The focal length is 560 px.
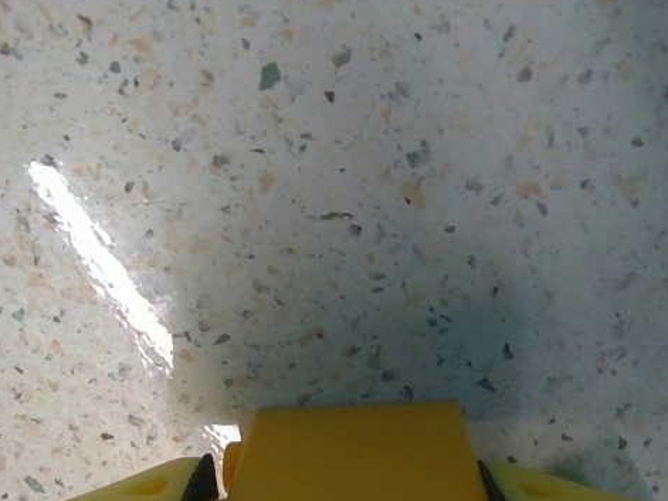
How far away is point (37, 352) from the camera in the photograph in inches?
4.02

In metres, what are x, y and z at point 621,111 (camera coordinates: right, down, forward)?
(0.047, -0.022, 0.090)

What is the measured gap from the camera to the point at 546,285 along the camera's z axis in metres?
0.098

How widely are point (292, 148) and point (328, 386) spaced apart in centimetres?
4.4

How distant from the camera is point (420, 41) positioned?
8.8 centimetres

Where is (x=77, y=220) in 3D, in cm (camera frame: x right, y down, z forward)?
(-4.4, -0.5, 9.6)

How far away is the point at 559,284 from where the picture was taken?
0.320 feet

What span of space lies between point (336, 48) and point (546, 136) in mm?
37

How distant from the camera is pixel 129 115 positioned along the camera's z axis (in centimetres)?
9.2

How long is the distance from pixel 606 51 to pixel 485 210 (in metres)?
0.030

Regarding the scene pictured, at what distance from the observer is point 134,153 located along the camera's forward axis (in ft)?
0.305

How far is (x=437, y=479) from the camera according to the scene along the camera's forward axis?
82 millimetres

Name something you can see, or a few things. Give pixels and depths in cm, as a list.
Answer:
- yellow brick (349, 481): 8.2 cm

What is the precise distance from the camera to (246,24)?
0.289 feet

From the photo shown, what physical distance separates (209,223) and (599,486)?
0.300 ft
